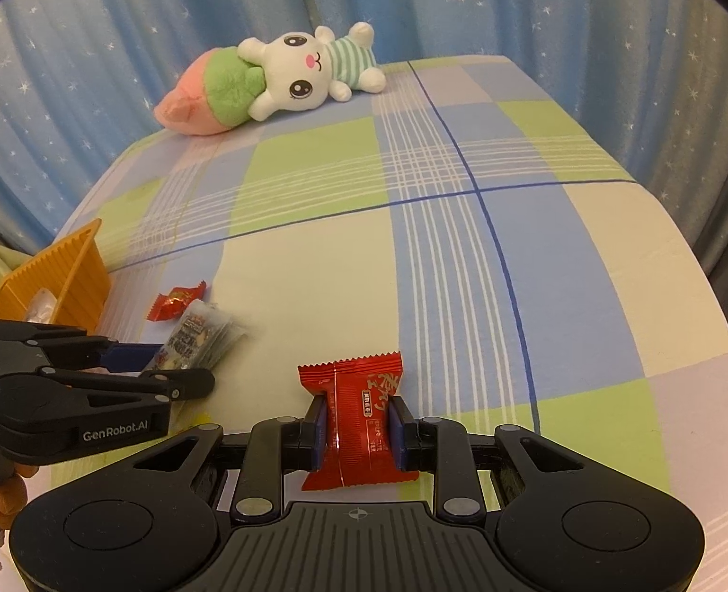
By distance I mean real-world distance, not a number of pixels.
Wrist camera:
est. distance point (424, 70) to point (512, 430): 55.4 centimeters
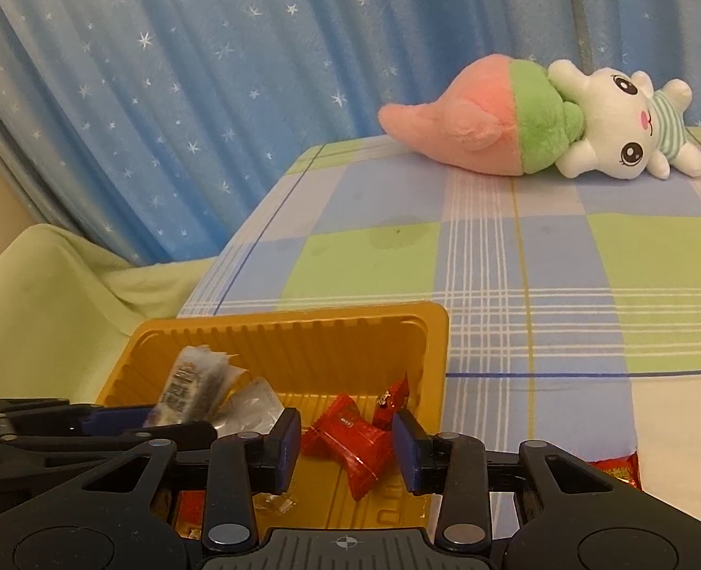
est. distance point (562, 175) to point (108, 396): 50.2 centimeters
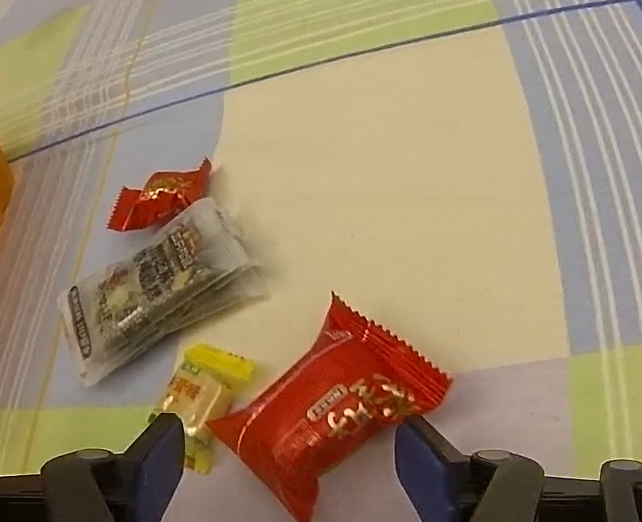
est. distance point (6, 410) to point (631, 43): 33.9 centimeters
